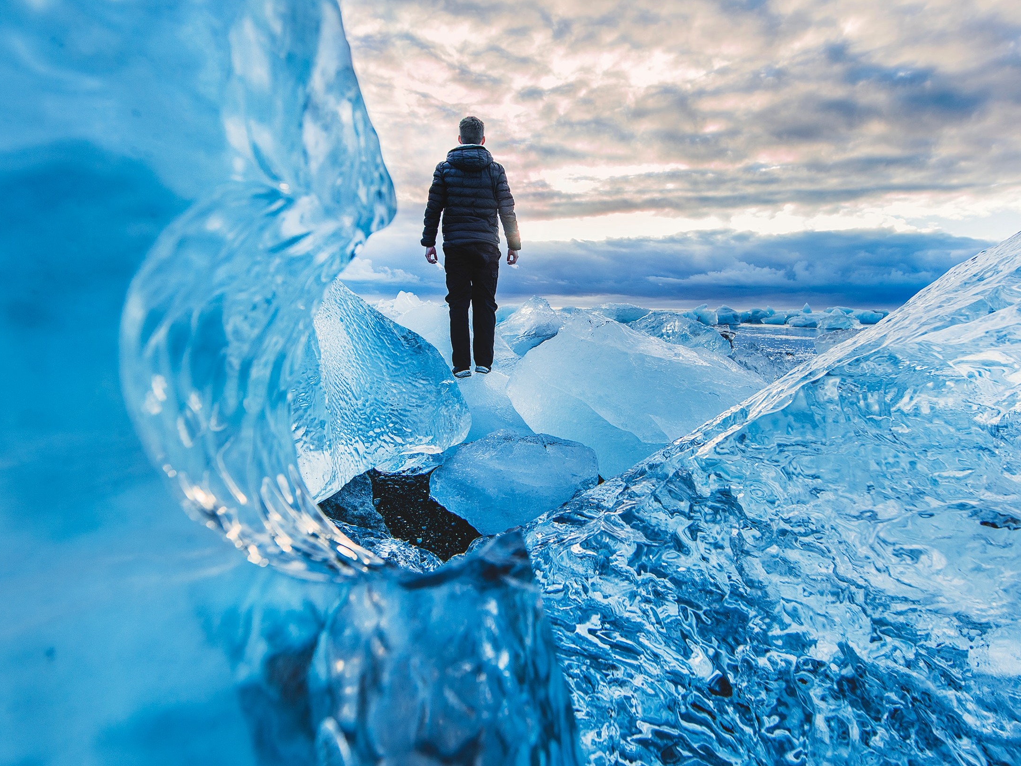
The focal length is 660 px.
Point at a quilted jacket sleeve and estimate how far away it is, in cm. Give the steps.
Pixel: (507, 208)
Edges: (495, 162), (515, 250)
Apparent size = sqrt((515 - 495)^2 + (250 - 162)^2) = 90 px
Physical size: about 64.3 cm
Distance = focal length * physical size / apparent size = 660 * 64.3 / 90 = 471.5 cm
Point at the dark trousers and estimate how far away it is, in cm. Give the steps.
Pixel: (474, 291)
Edges: (467, 369), (470, 244)
Apparent size = sqrt((470 - 467)^2 + (369 - 244)^2) = 125 px
Physical size: about 89.5 cm
Distance = focal length * physical size / apparent size = 660 * 89.5 / 125 = 472.6 cm
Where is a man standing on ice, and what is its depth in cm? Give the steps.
Pixel: (471, 240)
Edges: (469, 373), (471, 116)
Apparent size = sqrt((471 - 469)^2 + (373 - 116)^2) = 257 px
Physical size: about 180.9 cm
Distance = focal length * physical size / apparent size = 660 * 180.9 / 257 = 464.6 cm
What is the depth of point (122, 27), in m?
1.321
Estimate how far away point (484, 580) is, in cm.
136.5
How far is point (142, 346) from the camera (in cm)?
133.7
